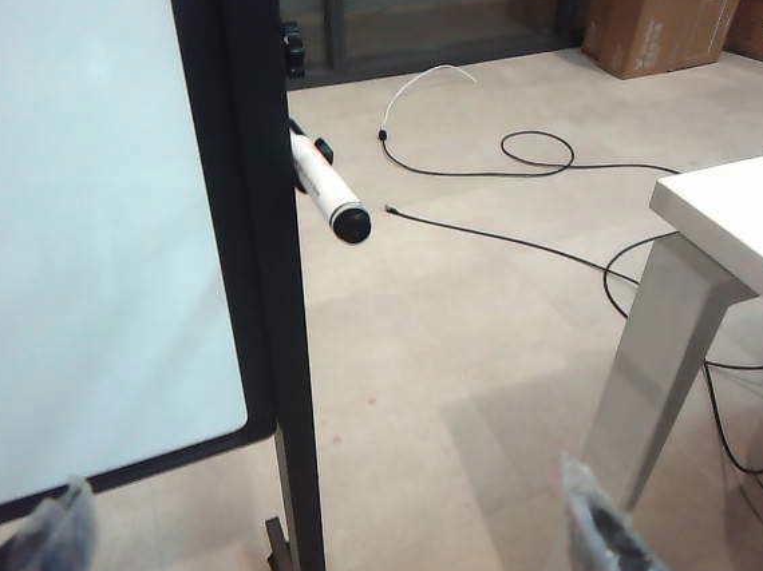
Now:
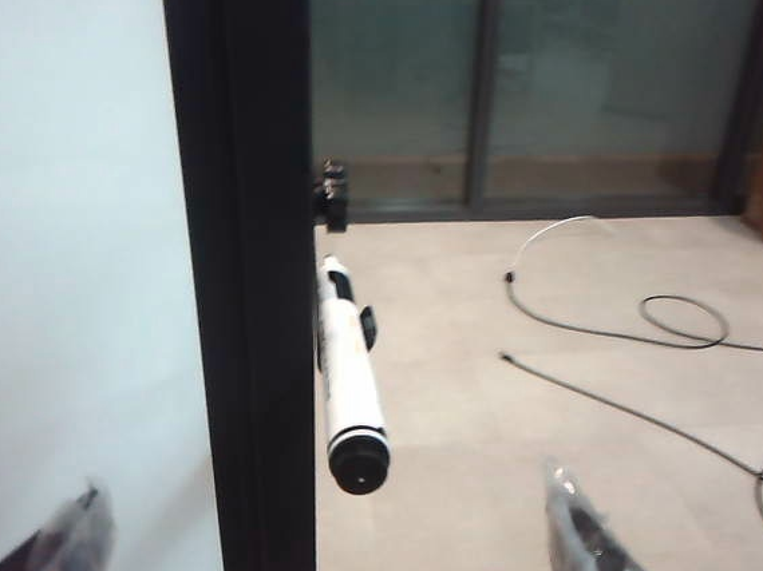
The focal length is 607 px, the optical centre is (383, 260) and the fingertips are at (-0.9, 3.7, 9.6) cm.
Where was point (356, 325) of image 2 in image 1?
[317, 150]
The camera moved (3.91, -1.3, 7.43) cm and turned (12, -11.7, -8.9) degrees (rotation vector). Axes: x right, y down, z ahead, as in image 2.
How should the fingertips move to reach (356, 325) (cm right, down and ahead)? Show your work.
Same point in image 1: (317, 150)
Lens distortion: small
Corrected for the turn = (317, 150) rotated by (-12, 11.7, 8.9) degrees = (449, 279)
Shift in x = 449 − 356 = 93 px
Pixels from centre = 449 − 383 = 66 px
Depth = (focal length × move right − pixels from centre × move ahead) ÷ shift = (607 × 3.91 − 66 × 7.43) ÷ 93 = (2373.37 − 490.38) ÷ 93 = 1882.99 ÷ 93 = 20.2 cm
Right of the camera = (x − centre x) × depth ÷ focal length = (356 − 383) × 20.2 ÷ 607 = -0.9 cm
Down from the camera = (y − centre y) × depth ÷ focal length = (325 − 260) × 20.2 ÷ 607 = 2.2 cm
Offset = (right, down, depth) − fingertips = (-0.9, 2.2, 20.2) − (-0.9, 3.7, 9.6) = (0.0, -1.5, 10.6) cm
Is that point where the fingertips would close? no
